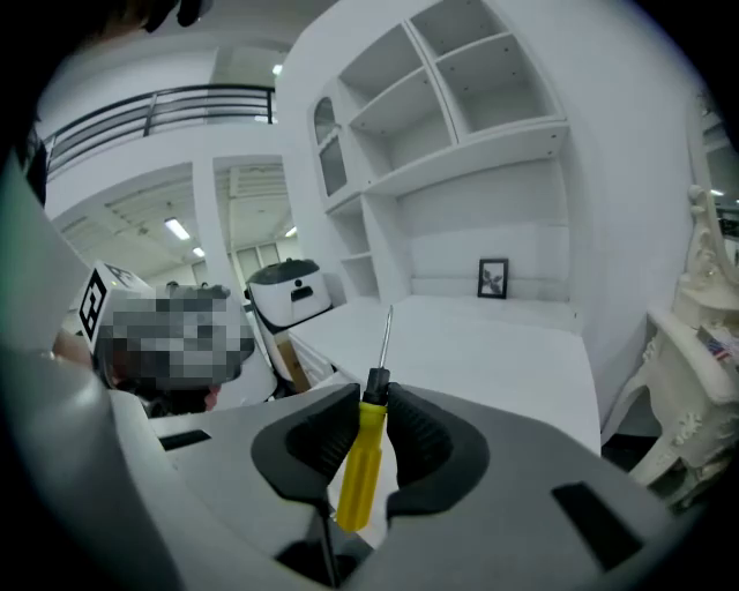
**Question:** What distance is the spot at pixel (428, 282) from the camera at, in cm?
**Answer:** Approximately 85.5 centimeters

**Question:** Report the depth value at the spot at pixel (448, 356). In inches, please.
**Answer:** Approximately 16.1 inches

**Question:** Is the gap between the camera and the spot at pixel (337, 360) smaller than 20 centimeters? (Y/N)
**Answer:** N

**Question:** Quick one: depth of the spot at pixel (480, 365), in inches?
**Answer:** Approximately 13.7 inches

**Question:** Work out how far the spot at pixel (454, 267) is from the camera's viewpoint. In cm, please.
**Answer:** Approximately 75.2 centimeters

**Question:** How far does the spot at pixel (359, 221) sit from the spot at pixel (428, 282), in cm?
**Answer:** Approximately 55.7 centimeters

